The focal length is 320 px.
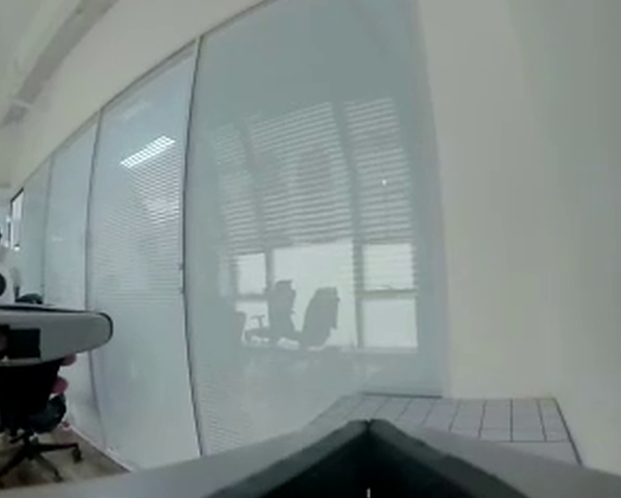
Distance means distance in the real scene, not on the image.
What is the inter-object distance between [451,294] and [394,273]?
177 millimetres

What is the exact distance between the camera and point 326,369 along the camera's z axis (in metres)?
0.989

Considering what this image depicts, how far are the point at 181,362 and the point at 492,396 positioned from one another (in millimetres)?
1254

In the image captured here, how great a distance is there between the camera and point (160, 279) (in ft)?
4.854

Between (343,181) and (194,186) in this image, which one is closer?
(343,181)

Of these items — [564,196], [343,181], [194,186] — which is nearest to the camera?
[564,196]

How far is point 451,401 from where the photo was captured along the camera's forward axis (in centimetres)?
72.8

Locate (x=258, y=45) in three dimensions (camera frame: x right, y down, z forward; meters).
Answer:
(-0.245, -0.867, 1.273)

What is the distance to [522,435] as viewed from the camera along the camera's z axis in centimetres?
48.5

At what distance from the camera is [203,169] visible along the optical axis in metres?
1.365

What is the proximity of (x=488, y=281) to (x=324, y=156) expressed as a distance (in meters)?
0.645

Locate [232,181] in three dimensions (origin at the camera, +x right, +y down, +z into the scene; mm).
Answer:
(-307, -262, 1260)

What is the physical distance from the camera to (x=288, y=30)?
1.193 metres

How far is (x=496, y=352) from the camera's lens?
71.0 cm

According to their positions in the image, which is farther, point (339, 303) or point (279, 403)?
point (279, 403)

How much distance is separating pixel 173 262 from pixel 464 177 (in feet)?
4.059

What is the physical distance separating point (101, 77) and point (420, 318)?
9.123ft

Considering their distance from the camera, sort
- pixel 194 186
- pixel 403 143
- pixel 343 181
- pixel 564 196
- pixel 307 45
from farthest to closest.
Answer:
pixel 194 186, pixel 307 45, pixel 343 181, pixel 403 143, pixel 564 196

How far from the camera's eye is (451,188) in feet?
2.660

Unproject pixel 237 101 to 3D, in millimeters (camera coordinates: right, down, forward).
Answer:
(-318, -615, 1296)

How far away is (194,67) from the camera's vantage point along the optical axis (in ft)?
4.882

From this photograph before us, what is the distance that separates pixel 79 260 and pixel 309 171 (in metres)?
1.908

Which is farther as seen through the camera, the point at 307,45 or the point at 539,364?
the point at 307,45
